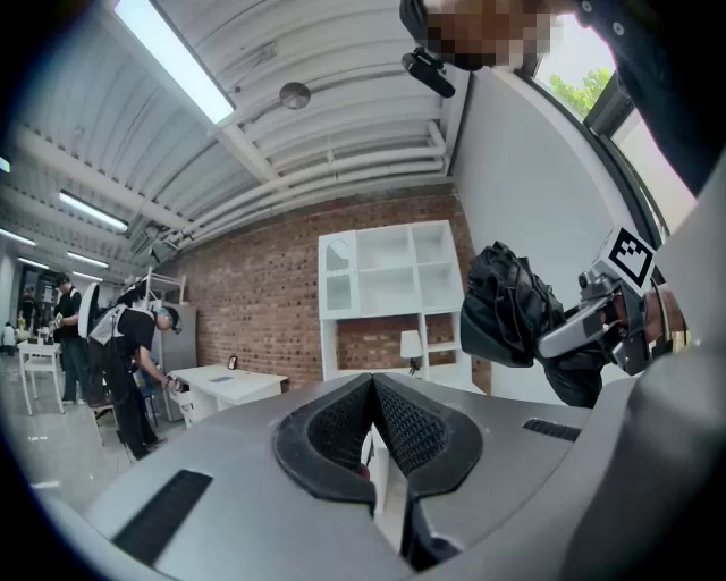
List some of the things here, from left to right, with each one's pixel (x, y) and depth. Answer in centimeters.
white shelf cabinet: [408, 268], 117.4 cm
white table lamp: [411, 347], 109.7 cm

